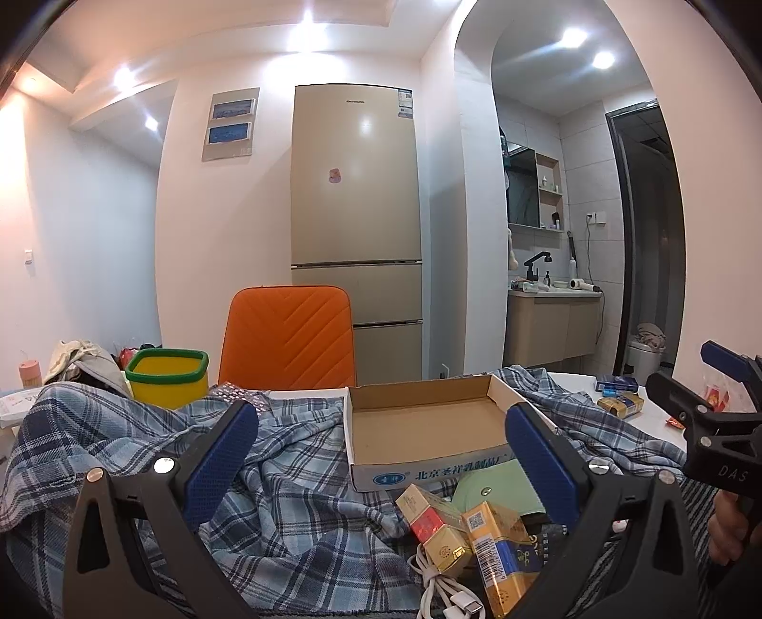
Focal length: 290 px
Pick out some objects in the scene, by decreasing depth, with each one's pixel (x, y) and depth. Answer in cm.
1. bathroom sink cabinet: [541, 330]; 141.1 cm
2. beige refrigerator: [355, 219]; 107.1 cm
3. orange chair: [282, 338]; 70.3 cm
4. shallow cardboard box: [397, 435]; 36.0 cm
5. yellow green plastic bin: [170, 378]; 32.5 cm
6. green pouch: [506, 484]; 20.8 cm
7. red and gold box: [438, 525]; 15.7 cm

